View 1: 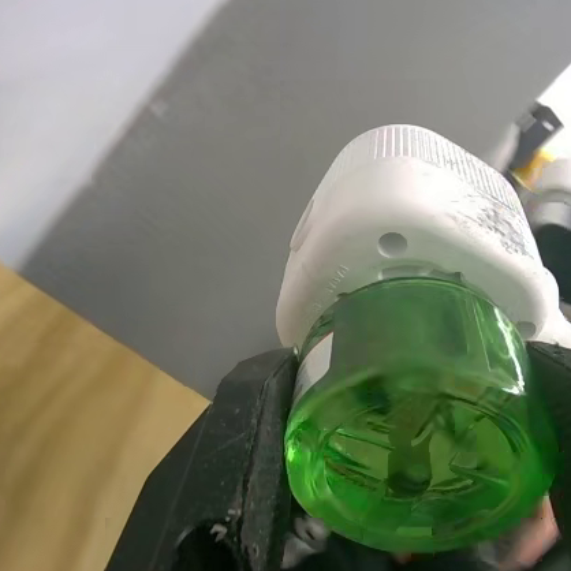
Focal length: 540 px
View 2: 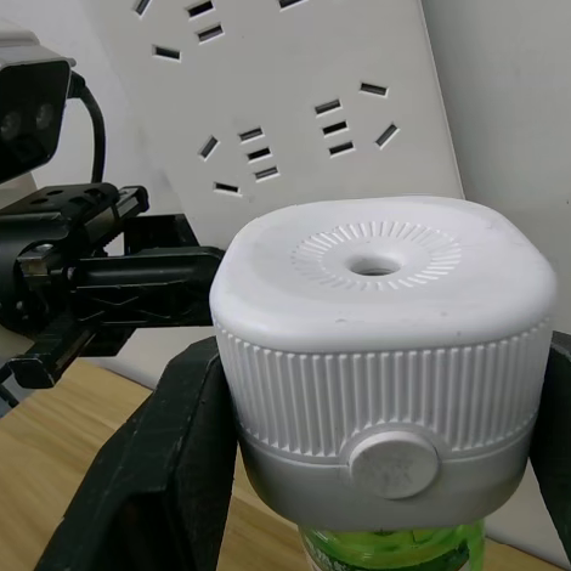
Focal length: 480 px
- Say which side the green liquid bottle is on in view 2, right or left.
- right
